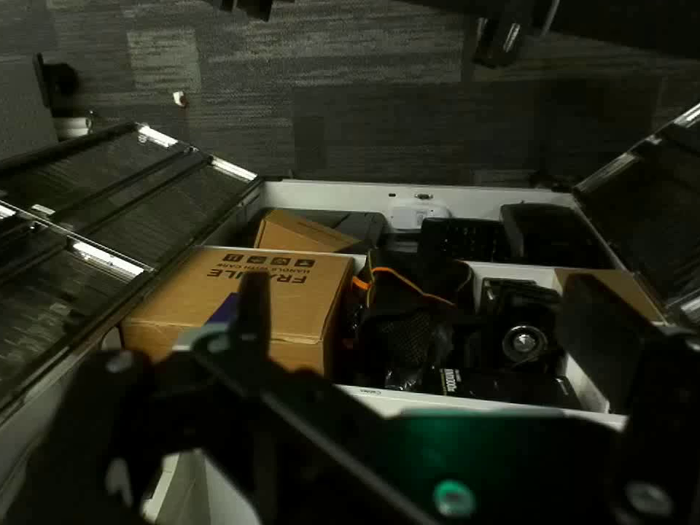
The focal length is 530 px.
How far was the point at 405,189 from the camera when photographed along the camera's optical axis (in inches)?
57.25

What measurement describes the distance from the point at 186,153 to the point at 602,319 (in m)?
1.446

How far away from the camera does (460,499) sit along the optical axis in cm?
6.8

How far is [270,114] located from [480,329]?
1.011 m

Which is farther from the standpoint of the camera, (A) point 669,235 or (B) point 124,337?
(A) point 669,235

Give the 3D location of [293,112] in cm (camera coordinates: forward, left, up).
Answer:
(158.5, 16.9, 44.6)

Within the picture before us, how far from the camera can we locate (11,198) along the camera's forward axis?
36.99 inches

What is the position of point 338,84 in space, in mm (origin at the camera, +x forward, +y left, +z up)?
(1534, 33, 509)

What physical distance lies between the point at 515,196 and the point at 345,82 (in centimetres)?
57.2

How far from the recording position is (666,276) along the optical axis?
88.5 cm

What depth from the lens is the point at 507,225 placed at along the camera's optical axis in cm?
125.5

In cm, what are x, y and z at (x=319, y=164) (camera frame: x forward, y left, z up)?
(163.1, 9.3, 30.0)

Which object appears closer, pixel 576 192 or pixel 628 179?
pixel 628 179

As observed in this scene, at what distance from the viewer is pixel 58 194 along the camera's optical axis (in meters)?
1.021

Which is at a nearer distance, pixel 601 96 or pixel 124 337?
pixel 124 337

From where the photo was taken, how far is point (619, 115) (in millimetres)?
1454

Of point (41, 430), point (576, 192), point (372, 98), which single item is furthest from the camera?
point (372, 98)

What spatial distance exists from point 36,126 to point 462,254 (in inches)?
51.14

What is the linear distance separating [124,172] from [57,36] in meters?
0.734

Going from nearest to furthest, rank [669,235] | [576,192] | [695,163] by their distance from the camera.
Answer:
[669,235], [695,163], [576,192]

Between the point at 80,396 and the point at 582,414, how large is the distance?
25.96 inches

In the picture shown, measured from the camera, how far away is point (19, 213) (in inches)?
35.77

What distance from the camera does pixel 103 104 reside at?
167.0cm
